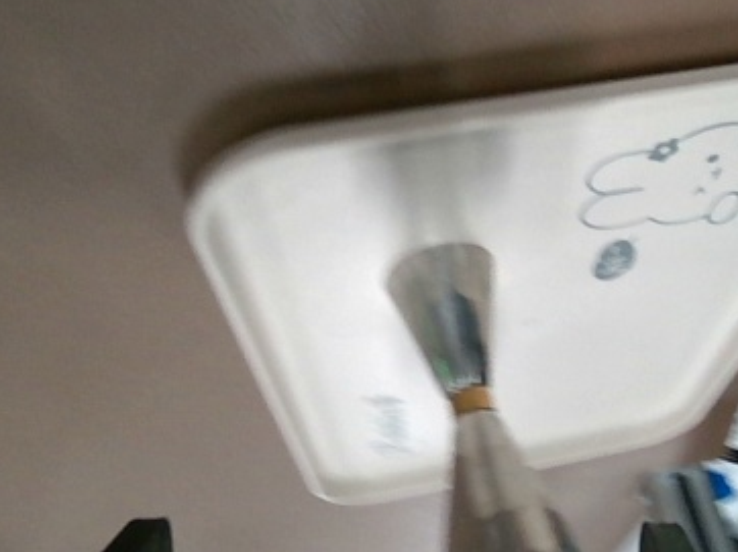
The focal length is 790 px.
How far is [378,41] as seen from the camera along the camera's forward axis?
0.194 m

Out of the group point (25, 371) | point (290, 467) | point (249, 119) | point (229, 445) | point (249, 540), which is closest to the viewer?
point (249, 119)

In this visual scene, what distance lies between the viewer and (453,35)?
7.69 inches

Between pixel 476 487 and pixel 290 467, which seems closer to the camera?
pixel 476 487

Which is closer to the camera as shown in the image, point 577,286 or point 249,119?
point 249,119

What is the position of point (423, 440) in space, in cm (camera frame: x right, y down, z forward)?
(3.0, 8.9, 42.4)

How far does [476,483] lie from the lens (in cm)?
22.3

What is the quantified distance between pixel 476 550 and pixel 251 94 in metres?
0.132

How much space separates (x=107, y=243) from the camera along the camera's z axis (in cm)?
24.7

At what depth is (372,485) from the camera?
456 millimetres

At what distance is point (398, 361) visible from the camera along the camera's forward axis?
1.113ft

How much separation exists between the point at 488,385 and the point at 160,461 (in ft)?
0.666

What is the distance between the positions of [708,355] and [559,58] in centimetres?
24.1

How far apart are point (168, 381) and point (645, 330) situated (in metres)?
0.209

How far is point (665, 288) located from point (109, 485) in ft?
0.943

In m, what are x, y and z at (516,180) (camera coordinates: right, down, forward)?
(0.047, -0.030, 0.244)

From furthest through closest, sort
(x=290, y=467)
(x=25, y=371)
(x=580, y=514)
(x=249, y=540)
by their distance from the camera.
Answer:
1. (x=580, y=514)
2. (x=249, y=540)
3. (x=290, y=467)
4. (x=25, y=371)

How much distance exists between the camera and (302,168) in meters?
0.226

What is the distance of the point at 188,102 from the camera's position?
0.668ft

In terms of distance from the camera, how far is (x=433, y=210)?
9.93 inches

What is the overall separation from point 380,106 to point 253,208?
0.052 meters

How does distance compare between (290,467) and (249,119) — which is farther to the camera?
(290,467)

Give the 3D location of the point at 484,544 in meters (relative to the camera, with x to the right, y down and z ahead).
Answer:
(0.030, 0.071, 0.206)
